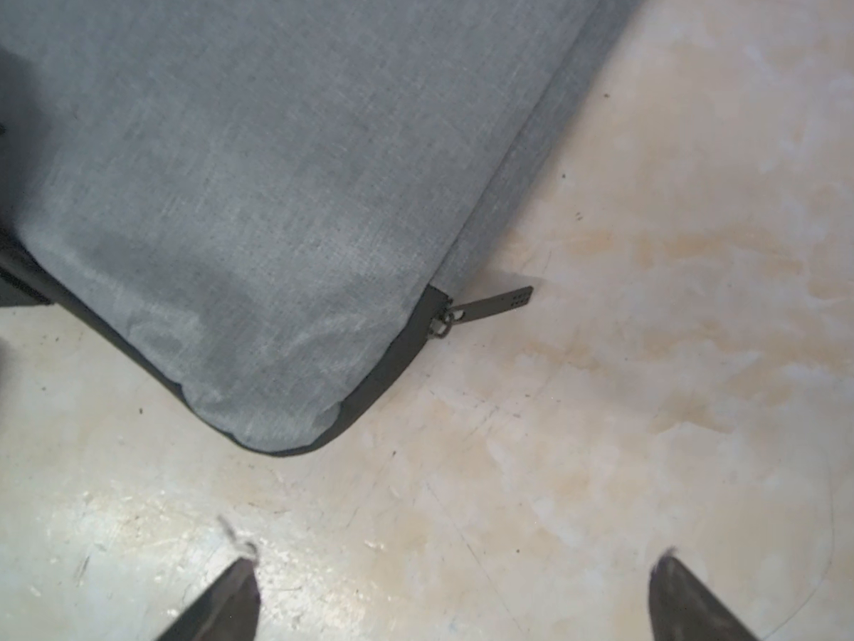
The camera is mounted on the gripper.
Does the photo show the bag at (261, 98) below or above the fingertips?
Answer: The bag at (261, 98) appears above the fingertips in the photo.
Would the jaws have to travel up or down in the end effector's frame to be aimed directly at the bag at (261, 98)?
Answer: Shift up.
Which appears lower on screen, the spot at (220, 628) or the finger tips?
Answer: The spot at (220, 628) is lower in the picture.
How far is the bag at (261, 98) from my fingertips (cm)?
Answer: 13.7 cm in a straight line.
